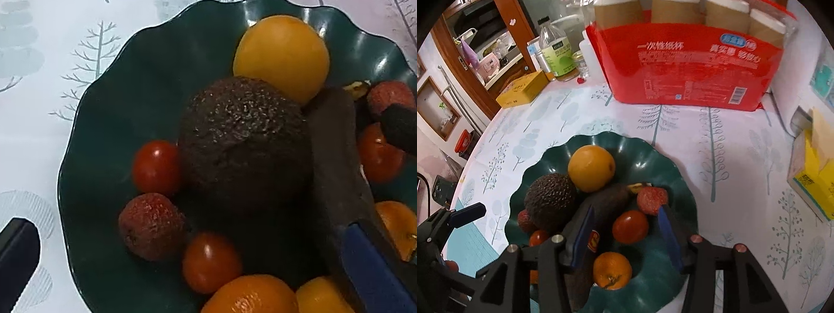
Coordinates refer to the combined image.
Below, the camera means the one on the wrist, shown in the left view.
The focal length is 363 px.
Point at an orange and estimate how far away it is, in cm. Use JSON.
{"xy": [280, 59], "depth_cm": 17.5}
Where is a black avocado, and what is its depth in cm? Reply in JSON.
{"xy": [244, 145], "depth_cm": 14.0}
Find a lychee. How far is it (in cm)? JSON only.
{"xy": [151, 225], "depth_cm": 15.2}
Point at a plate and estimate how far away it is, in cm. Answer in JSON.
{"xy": [99, 133], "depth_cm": 18.2}
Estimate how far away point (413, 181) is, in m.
0.19
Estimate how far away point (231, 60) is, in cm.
21.9
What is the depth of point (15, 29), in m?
0.23
